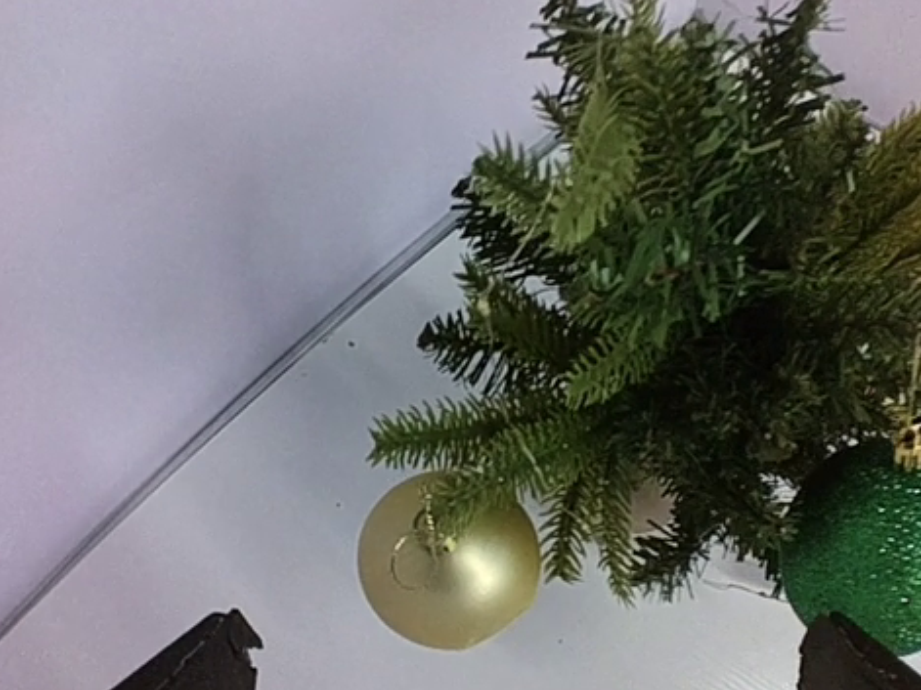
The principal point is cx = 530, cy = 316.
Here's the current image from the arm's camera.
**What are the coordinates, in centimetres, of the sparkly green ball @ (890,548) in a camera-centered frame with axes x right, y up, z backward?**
[10.6, -6.8, -16.9]

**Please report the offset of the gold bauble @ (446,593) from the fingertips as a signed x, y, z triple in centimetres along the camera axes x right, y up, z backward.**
[-2.4, -2.5, -8.4]

